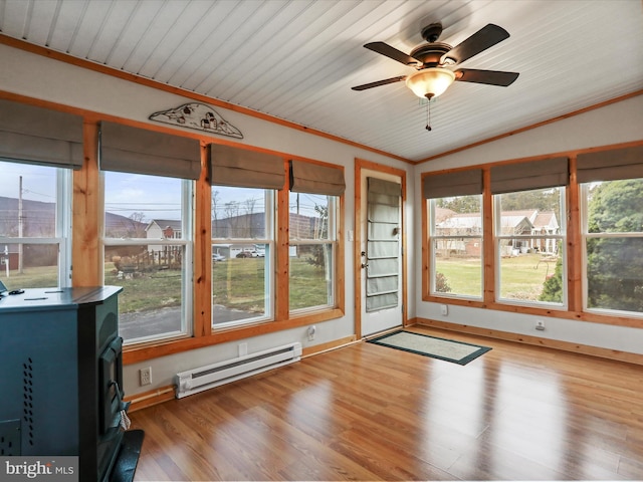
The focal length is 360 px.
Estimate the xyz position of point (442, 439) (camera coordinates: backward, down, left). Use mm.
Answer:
(-2266, 1253, -765)

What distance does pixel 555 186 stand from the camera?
165 inches

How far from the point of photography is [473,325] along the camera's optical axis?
4859 mm

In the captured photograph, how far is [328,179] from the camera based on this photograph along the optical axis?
411 cm

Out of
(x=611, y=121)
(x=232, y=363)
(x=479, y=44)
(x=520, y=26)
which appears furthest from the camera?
(x=611, y=121)

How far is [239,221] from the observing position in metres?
3.43

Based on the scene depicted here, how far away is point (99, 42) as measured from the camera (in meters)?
2.31

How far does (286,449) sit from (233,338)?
52.2 inches

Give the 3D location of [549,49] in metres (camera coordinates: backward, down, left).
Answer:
(-2.81, -1.50, -1.79)

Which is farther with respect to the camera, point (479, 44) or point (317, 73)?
point (317, 73)

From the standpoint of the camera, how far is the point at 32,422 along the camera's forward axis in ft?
5.10

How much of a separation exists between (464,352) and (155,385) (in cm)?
315

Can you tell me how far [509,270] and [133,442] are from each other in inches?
174

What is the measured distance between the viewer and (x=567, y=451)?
2125 mm

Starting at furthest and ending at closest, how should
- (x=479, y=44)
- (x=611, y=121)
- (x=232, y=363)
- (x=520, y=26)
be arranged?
(x=611, y=121)
(x=232, y=363)
(x=520, y=26)
(x=479, y=44)

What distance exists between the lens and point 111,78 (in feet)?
8.64

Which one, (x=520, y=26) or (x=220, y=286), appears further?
(x=220, y=286)

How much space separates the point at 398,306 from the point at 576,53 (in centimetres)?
348

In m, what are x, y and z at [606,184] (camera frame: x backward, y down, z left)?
(-3.94, -0.62, -3.13)

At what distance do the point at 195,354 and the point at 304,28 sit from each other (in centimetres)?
264

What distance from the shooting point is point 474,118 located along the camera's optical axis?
4.04m

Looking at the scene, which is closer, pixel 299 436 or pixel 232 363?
pixel 299 436

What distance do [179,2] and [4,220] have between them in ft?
5.73
